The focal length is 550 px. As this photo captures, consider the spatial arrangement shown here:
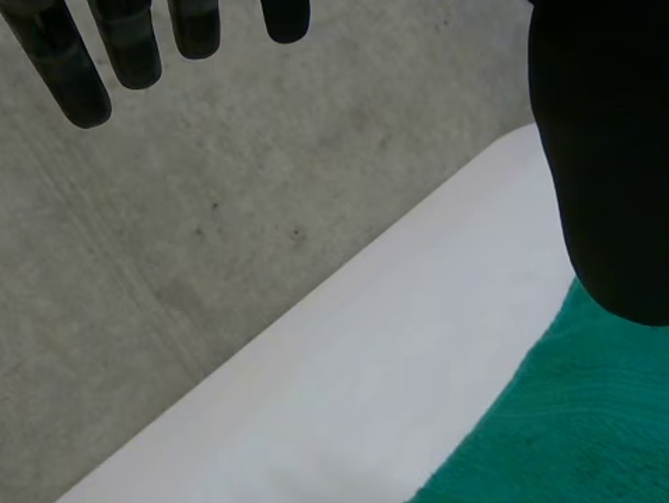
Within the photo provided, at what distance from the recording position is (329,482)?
34.9cm

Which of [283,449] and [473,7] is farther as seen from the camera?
[473,7]

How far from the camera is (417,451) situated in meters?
0.330

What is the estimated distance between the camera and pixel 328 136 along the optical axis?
77.8cm

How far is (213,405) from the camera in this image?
569 mm

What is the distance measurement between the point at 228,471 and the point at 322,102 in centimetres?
52.3

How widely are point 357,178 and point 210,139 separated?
0.224m

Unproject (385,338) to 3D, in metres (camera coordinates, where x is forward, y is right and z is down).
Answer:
(0.487, 0.044, 0.076)

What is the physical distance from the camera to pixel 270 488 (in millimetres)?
377

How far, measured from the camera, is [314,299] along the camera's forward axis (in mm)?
704

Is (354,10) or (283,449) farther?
(354,10)

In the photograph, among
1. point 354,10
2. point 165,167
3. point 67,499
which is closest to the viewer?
point 67,499

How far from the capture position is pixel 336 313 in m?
0.614

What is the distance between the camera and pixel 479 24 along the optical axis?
947 mm

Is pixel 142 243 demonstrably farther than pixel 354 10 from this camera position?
No

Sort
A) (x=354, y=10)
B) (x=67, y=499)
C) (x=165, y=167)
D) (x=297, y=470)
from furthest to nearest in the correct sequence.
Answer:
(x=354, y=10) → (x=165, y=167) → (x=67, y=499) → (x=297, y=470)

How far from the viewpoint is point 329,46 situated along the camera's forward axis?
0.787m

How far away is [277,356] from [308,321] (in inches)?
2.49

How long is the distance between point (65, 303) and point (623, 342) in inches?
21.11

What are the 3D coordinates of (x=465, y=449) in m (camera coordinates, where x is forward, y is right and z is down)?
(0.302, 0.071, 0.107)

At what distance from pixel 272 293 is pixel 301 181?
15.9cm

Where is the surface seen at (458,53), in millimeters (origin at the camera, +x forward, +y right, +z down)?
(916, 203, -326)

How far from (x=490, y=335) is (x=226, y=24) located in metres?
0.533
